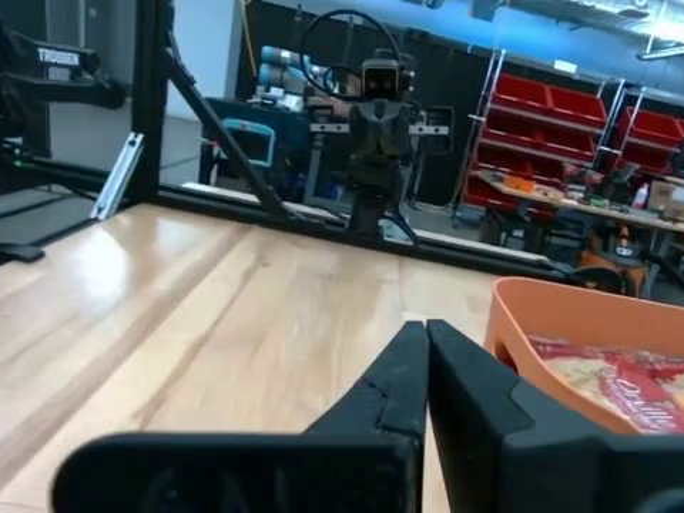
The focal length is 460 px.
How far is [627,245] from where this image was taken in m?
2.76

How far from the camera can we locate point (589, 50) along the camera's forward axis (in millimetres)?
4108

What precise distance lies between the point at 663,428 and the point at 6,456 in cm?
39.5

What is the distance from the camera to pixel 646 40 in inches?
159.15

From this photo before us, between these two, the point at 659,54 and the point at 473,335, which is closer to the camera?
the point at 473,335

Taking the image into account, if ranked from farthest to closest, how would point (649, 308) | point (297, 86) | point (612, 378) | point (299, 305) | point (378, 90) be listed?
point (297, 86) → point (378, 90) → point (299, 305) → point (649, 308) → point (612, 378)

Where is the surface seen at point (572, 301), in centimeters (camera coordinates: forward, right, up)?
(38.9, 20.2, -3.9)

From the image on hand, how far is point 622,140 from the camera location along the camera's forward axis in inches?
142.14

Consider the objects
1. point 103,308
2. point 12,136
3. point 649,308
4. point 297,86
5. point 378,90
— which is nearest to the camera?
point 649,308

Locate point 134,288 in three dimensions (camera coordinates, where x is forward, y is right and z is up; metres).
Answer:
(0.485, -0.209, -0.033)

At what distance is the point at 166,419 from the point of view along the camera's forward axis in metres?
0.32

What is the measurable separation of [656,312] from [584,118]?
372.4cm

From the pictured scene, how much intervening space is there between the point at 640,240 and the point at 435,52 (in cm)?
229.7

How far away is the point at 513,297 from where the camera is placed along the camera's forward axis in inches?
14.93

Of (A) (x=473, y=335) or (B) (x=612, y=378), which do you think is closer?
(B) (x=612, y=378)

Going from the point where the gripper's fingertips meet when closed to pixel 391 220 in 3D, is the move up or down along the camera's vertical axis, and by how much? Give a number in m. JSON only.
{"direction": "up", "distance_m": 0.079}

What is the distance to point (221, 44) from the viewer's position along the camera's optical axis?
4578mm

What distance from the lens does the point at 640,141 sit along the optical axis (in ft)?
11.47

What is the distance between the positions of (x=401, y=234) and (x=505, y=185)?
239.8 cm

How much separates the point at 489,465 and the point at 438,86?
431.5cm

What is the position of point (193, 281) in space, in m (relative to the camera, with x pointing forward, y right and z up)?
(0.526, -0.164, -0.028)

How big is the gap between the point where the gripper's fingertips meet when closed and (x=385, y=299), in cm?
46.7

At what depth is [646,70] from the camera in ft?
13.41

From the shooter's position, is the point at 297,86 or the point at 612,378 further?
the point at 297,86

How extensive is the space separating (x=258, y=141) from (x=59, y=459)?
7.642 ft

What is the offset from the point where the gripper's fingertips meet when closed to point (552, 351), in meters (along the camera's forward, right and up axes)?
(0.253, 0.152, -0.058)

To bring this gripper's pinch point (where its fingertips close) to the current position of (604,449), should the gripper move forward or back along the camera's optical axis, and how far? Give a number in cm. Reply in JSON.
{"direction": "back", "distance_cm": 7.3}
